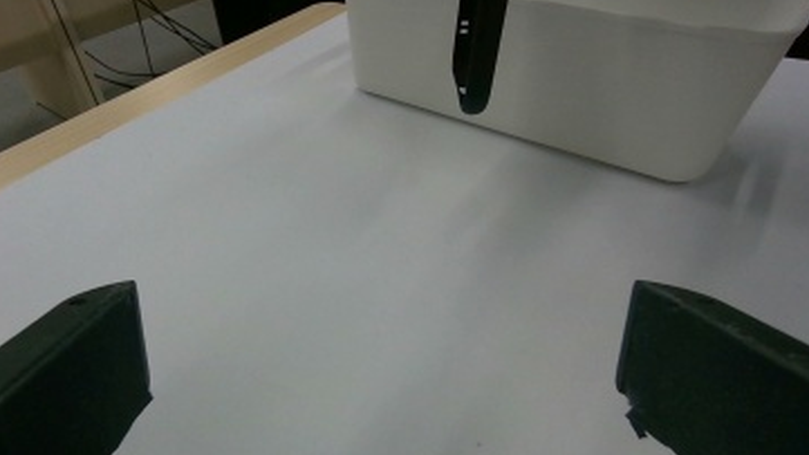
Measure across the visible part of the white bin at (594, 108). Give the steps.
Real size ~ 25.9 cm
Edges: (361, 87), (760, 87)
Apparent size = 760 - 361 = 399 px
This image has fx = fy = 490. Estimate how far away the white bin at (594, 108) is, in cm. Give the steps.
Depth = focal length * real size / apparent size = 490 * 25.9 / 399 = 31.8 cm
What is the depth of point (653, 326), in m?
0.084
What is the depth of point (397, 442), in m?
0.200
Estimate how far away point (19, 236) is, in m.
0.304
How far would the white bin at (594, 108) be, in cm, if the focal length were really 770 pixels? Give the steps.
Depth = focal length * real size / apparent size = 770 * 25.9 / 399 = 50.0 cm
